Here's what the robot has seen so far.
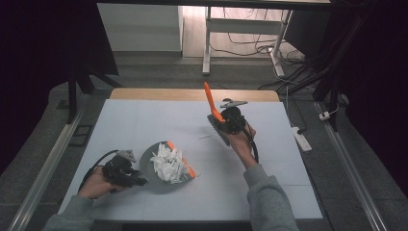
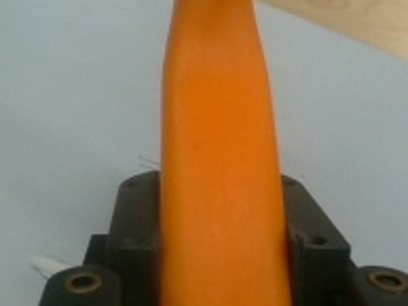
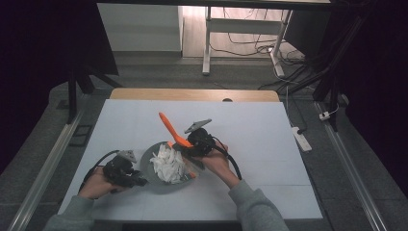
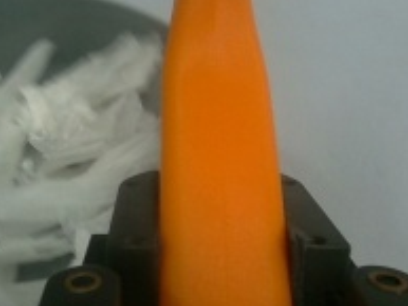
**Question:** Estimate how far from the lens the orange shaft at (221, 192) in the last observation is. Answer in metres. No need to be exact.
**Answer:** About 0.09 m from the camera.

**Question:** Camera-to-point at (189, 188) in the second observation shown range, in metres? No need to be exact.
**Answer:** Roughly 0.09 m.

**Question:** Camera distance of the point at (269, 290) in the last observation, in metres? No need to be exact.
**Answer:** The camera is 0.08 m from the point at (269, 290) in the last observation.

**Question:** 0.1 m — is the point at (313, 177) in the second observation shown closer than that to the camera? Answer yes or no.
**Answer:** No

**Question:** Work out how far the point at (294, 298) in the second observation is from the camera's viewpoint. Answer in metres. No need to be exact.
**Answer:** 0.08 m.

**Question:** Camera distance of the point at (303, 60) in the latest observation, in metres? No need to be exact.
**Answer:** Its depth is about 0.20 m.

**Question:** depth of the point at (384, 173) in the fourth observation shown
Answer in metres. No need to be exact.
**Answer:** Maybe 0.18 m.

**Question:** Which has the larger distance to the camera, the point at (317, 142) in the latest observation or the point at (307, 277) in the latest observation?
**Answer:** That would be the point at (317, 142) in the latest observation.

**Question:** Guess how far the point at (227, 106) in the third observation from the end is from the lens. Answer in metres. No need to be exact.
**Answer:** Roughly 0.10 m from the viewpoint.

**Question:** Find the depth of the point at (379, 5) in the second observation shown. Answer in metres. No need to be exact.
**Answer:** That's 0.33 m.

